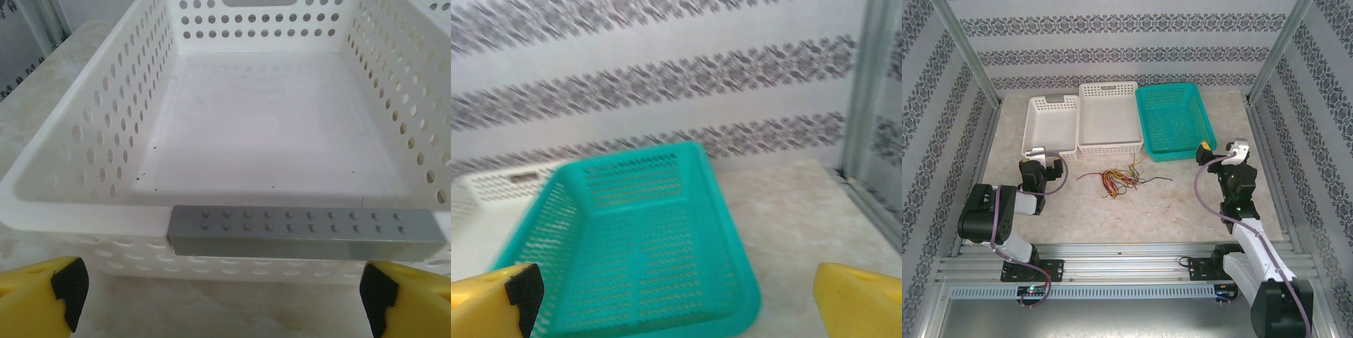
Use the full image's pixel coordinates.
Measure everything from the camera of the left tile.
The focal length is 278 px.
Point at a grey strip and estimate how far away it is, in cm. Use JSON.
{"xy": [306, 232], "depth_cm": 8.3}
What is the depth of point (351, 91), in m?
0.261
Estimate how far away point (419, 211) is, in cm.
8.3
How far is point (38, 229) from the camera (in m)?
0.087
